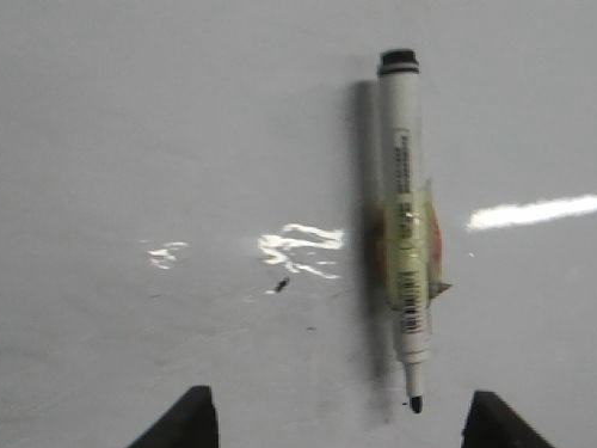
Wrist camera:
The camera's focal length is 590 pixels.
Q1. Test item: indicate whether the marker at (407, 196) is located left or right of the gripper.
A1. right

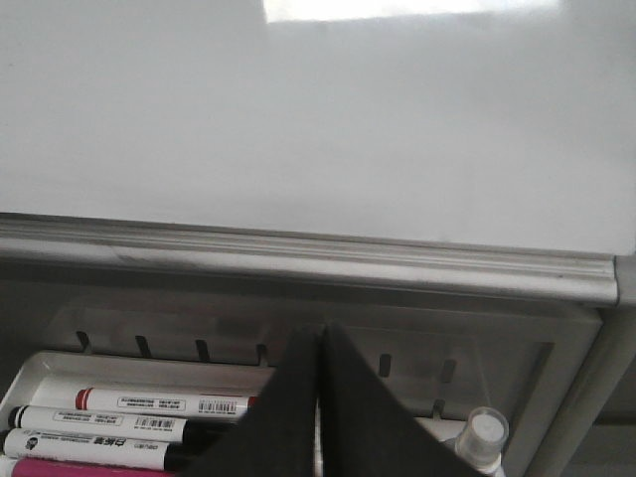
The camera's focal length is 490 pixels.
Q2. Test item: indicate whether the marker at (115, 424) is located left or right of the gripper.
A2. left

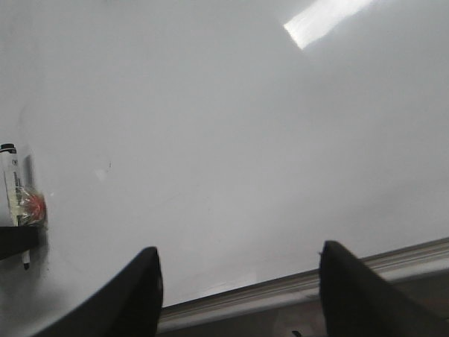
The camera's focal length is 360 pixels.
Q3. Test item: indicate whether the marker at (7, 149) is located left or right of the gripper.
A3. left

